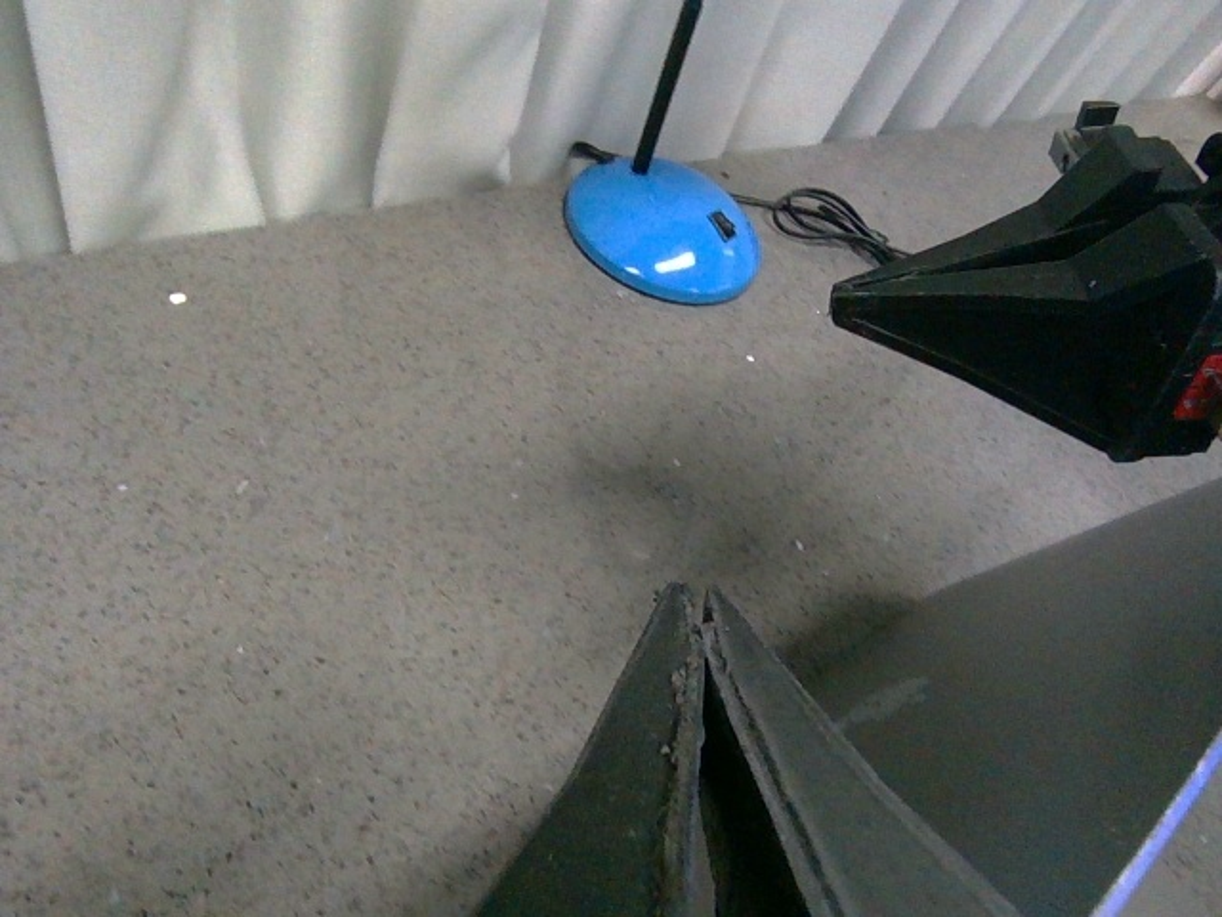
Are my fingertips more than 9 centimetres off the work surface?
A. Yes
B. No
A
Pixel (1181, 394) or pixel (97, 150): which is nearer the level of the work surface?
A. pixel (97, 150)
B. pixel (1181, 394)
A
